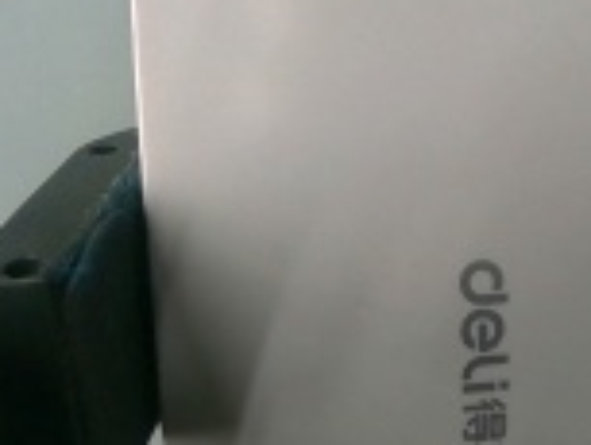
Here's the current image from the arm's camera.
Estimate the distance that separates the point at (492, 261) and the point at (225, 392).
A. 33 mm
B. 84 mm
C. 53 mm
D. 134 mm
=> A
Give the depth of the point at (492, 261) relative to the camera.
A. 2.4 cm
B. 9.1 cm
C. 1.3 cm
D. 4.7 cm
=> B
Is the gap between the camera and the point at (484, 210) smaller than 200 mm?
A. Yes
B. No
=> A
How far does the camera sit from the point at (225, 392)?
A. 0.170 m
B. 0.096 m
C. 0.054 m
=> B
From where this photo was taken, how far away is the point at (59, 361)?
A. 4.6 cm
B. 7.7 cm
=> B
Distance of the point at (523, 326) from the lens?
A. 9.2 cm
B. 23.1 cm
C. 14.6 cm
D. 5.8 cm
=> A
